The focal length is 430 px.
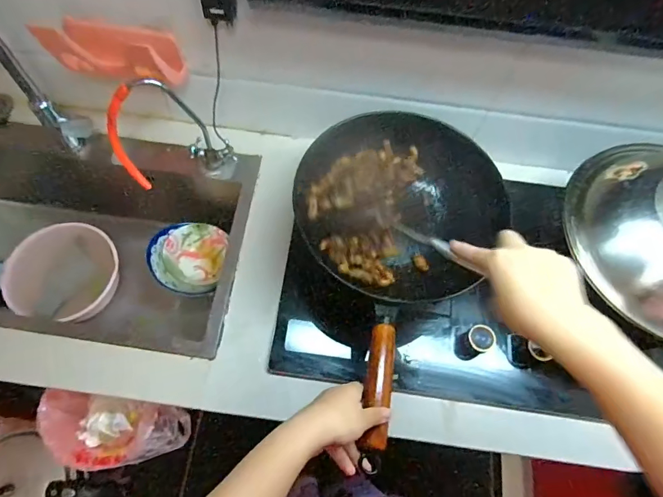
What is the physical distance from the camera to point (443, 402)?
0.703 meters

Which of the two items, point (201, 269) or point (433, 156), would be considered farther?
point (201, 269)

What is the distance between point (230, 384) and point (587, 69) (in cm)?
95.9

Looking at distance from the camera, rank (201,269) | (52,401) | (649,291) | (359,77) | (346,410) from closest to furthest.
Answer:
(346,410)
(649,291)
(52,401)
(359,77)
(201,269)

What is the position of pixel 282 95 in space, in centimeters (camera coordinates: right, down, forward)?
(-10.2, -30.8, 86.9)

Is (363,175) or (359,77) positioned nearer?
(363,175)

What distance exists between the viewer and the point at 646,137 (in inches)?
35.81

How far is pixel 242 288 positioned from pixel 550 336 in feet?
1.771

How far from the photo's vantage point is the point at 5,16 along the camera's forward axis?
83.6 cm

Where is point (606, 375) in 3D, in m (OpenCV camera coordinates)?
(0.217, 0.101, 0.346)

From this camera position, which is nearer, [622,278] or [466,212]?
[622,278]

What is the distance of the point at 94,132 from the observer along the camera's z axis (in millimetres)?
907

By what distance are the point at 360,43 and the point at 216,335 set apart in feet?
1.978

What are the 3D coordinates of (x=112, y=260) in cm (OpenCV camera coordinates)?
(-49.8, 2.7, 94.3)

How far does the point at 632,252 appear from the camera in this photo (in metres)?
0.632

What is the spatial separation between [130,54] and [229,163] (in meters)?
0.255

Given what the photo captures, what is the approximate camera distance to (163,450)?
28.33 inches

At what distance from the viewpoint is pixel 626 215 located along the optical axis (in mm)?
634

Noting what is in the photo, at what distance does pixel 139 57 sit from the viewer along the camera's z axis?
2.341ft

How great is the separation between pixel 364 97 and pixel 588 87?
490mm

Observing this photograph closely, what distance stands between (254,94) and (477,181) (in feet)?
1.496

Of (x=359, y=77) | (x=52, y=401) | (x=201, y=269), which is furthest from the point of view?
(x=201, y=269)

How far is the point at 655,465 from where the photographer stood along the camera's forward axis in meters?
0.319
